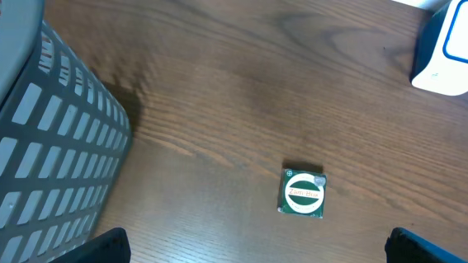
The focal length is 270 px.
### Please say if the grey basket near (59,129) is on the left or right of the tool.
Left.

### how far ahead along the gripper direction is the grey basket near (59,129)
Roughly 12.1 cm.

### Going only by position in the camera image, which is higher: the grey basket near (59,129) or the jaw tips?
The grey basket near (59,129).

